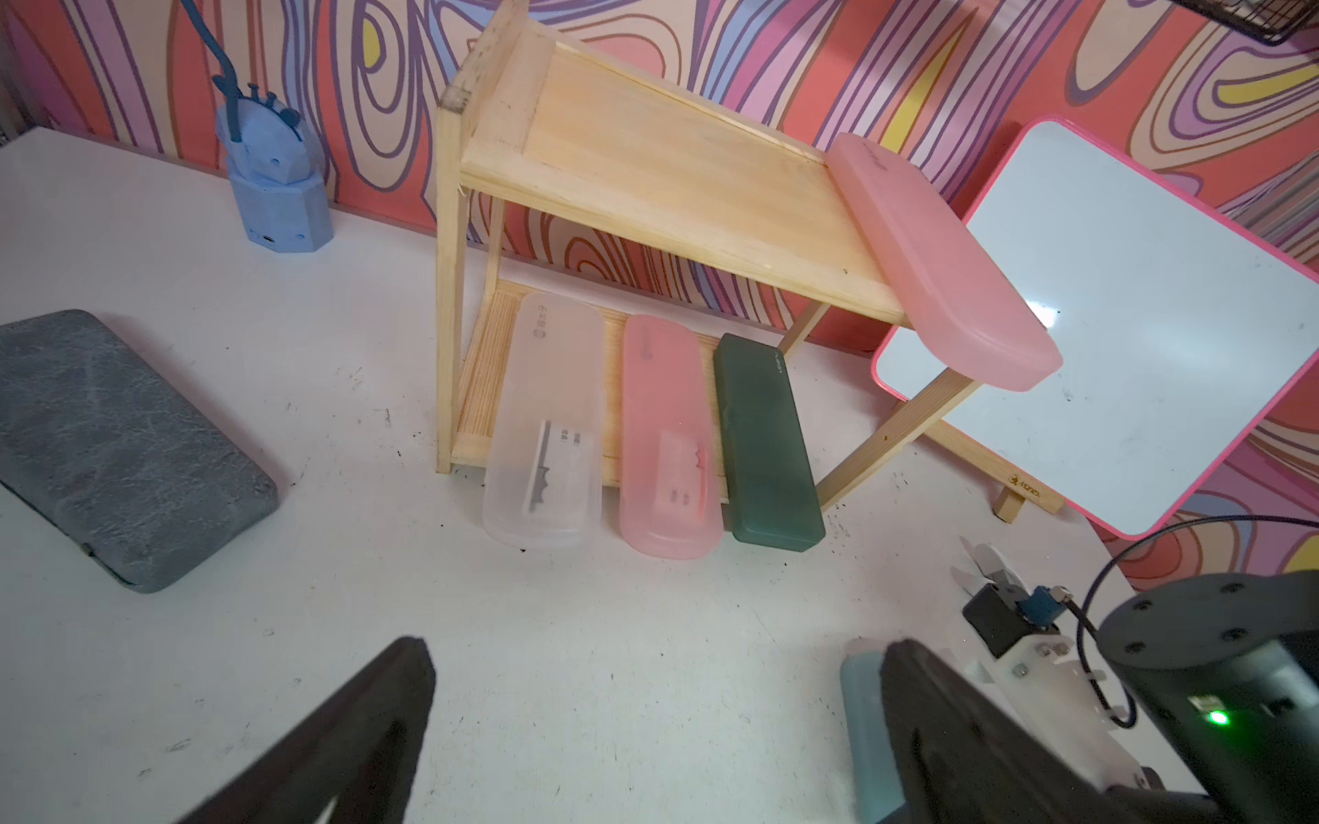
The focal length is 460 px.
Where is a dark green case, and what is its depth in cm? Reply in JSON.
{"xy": [767, 465], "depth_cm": 37.4}
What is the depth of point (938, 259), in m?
0.246
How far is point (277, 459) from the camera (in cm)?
29.0
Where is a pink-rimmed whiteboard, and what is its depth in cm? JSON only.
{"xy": [1175, 307], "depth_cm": 45.0}
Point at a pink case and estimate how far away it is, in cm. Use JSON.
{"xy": [670, 519], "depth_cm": 32.3}
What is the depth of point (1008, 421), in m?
0.492
